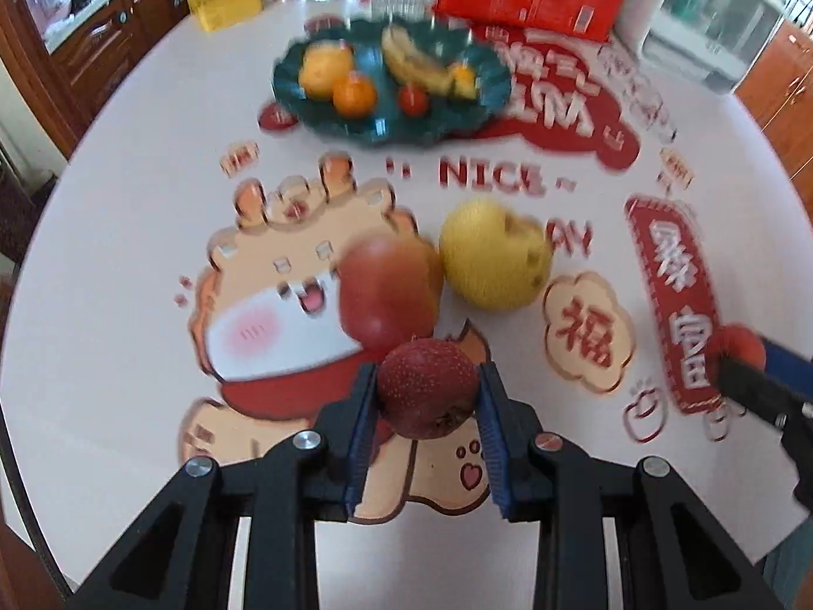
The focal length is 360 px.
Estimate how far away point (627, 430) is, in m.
0.21
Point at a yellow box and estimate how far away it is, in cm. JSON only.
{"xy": [225, 3], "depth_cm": 35.6}
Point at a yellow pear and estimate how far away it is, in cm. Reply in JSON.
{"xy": [493, 260], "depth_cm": 19.6}
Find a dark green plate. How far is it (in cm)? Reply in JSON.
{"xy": [483, 110], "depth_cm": 29.7}
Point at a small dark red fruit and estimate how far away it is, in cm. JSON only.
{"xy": [427, 390], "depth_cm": 10.1}
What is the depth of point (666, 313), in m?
0.26
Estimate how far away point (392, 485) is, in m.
0.19
